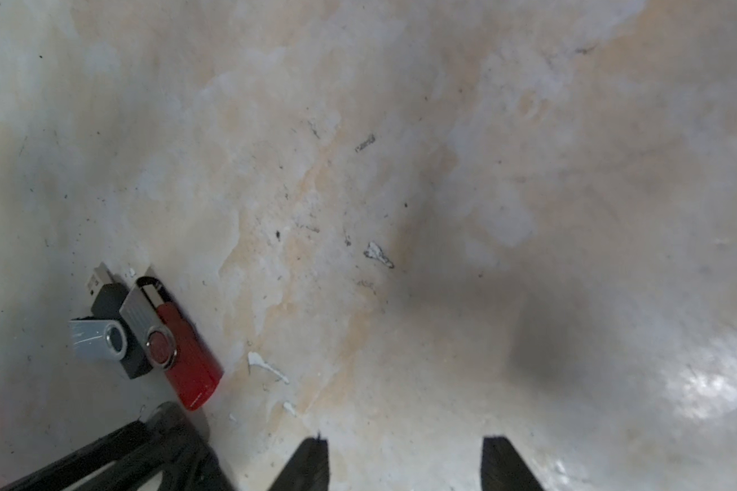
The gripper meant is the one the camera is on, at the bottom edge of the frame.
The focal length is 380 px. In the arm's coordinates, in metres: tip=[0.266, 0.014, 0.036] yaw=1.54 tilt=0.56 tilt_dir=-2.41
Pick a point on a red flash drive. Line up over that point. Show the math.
Red flash drive: pixel (193, 374)
Where the gripper would land: (424, 406)
Offset right in the picture ≈ -0.094 m
Offset up in the picture ≈ -0.002 m
Picture right, in the arm's axes = (cos(yaw), sin(yaw)) = (cos(1.54), sin(1.54)) = (0.031, 1.000)
Picture up, in the arm's axes = (-sin(yaw), cos(yaw)) = (-1.000, 0.031)
Move = offset right × picture right + offset up × picture up = -0.094 × (0.031, 1.000) + (-0.002) × (-1.000, 0.031) = (-0.001, -0.094) m
Target = tip + move = (0.266, 0.014) + (-0.001, -0.094) = (0.265, -0.080) m
Distance to move = √((-0.001)² + (-0.094)²) = 0.094 m
Lined up to begin with (within 0.02 m)? 0.094 ≥ 0.02, so no
